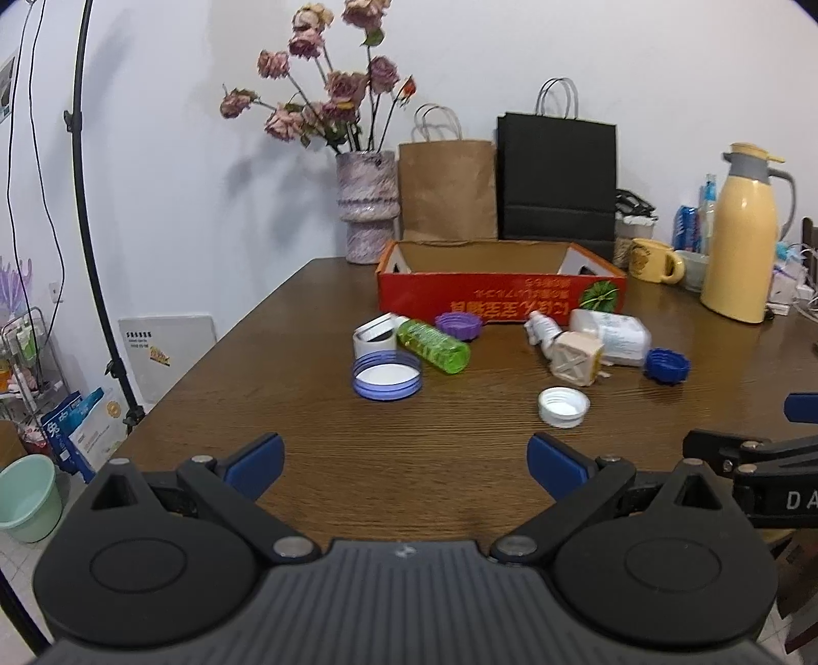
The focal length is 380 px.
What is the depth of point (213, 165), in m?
0.821
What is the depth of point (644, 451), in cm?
25.0
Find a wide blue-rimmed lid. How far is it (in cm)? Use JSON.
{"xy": [382, 375], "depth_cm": 36.3}
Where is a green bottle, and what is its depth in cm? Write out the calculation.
Location: (450, 354)
Edge pixels: (422, 358), (437, 329)
Span in the image = √((437 - 422)² + (358 - 329)²) = 33 px
Physical span ≈ 3.2 cm
Depth = focal length · physical span / span in the image = 380 · 3.2 / 33 = 36.8 cm
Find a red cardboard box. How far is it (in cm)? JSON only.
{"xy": [498, 280], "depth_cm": 44.7}
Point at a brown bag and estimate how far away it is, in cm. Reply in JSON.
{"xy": [447, 178], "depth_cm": 75.4}
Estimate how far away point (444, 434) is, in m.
0.291
